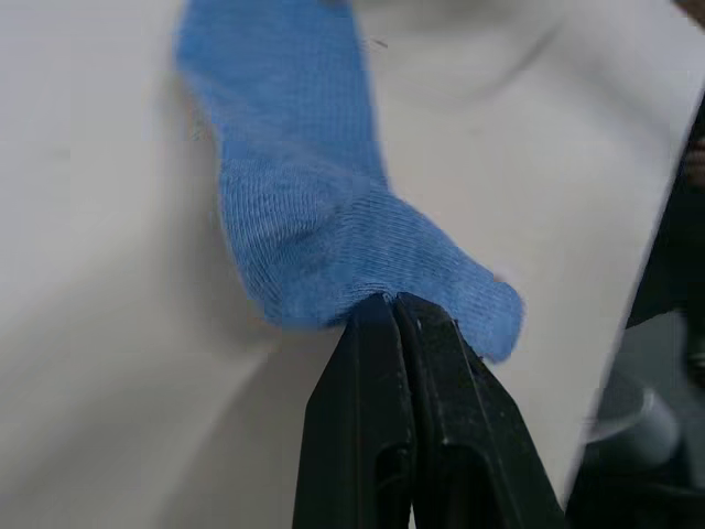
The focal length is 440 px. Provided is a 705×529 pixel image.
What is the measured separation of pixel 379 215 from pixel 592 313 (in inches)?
4.76

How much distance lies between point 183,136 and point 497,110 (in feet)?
0.513

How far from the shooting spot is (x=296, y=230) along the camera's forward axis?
0.308ft

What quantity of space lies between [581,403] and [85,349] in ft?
0.505

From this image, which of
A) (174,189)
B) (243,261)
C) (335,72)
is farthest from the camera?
(335,72)

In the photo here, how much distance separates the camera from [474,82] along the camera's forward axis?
222 mm

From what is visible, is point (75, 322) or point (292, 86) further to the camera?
point (292, 86)

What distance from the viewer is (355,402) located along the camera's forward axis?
6.0 centimetres

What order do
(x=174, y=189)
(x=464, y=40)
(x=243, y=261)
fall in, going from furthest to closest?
(x=464, y=40) → (x=174, y=189) → (x=243, y=261)

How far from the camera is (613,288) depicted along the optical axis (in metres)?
0.191

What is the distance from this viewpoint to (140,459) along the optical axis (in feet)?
0.303

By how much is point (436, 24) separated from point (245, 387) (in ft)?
0.716

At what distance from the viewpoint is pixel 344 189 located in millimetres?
106

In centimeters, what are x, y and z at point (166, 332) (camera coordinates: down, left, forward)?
(1.6, 4.3, 10.3)

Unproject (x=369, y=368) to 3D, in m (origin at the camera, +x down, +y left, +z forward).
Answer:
(0.016, -0.003, 0.066)

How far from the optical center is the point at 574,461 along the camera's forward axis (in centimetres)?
14.0

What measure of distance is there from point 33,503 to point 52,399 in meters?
0.019

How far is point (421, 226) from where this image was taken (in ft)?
0.356

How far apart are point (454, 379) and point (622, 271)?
6.91 inches

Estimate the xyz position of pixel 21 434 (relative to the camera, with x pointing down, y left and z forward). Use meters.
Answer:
(0.035, 0.066, 0.087)

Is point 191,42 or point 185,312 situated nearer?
point 185,312

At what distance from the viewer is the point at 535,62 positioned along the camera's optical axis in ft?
0.868
